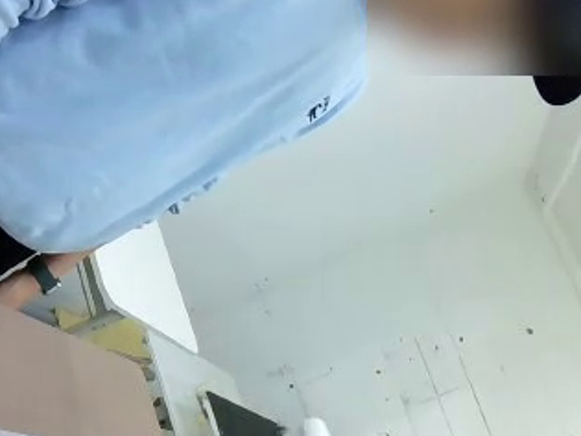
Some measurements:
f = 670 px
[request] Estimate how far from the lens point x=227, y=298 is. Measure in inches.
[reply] Roughly 137.3 in.
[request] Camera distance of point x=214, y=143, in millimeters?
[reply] It's roughly 767 mm from the lens.
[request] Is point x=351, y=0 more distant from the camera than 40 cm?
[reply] yes
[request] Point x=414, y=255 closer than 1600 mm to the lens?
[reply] no
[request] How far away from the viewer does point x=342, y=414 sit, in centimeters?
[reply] 312.8 cm or so.
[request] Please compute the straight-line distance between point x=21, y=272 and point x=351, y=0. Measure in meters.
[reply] It's about 0.578 m.
